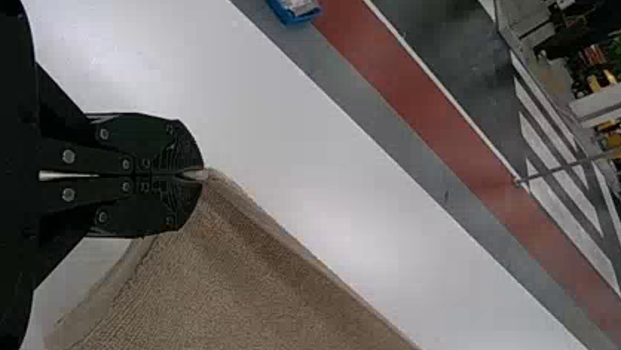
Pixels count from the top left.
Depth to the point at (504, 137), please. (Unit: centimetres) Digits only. 352.7
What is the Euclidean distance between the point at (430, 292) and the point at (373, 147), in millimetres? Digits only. 212
